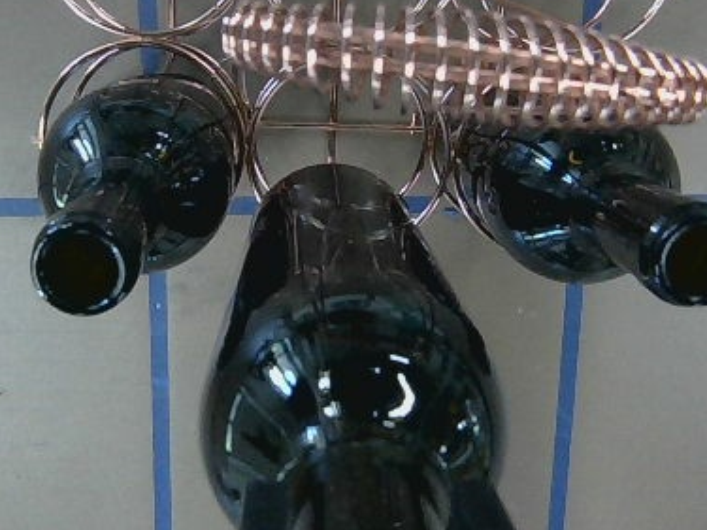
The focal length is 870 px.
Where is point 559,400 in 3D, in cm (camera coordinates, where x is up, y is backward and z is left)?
(-7.9, -52.5, -12.0)

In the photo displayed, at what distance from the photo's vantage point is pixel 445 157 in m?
0.429

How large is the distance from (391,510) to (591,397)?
1.327ft

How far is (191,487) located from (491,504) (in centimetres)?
40.2

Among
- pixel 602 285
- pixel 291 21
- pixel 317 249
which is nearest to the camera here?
pixel 291 21

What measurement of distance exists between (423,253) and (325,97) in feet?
0.746

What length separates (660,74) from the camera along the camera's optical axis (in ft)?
0.523

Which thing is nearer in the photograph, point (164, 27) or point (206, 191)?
point (206, 191)

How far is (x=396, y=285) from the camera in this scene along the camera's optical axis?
207 millimetres

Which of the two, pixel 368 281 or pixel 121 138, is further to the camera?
pixel 121 138

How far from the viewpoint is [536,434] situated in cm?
53.0

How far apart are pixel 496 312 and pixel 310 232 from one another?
0.277m

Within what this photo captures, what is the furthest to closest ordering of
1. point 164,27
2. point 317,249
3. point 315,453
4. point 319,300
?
point 164,27, point 317,249, point 319,300, point 315,453

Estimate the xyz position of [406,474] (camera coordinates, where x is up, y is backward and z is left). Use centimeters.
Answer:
(-3.7, -16.0, -0.9)

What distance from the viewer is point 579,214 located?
0.995 ft

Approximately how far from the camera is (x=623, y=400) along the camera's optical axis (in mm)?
528

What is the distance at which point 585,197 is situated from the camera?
301 mm

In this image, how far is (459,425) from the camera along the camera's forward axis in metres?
0.186

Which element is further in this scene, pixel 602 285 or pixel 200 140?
pixel 602 285

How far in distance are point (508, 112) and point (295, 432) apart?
0.077m

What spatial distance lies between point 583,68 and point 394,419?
76 mm

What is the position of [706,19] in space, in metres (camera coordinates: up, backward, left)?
(0.133, -0.472, -0.190)

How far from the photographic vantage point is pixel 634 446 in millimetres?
537
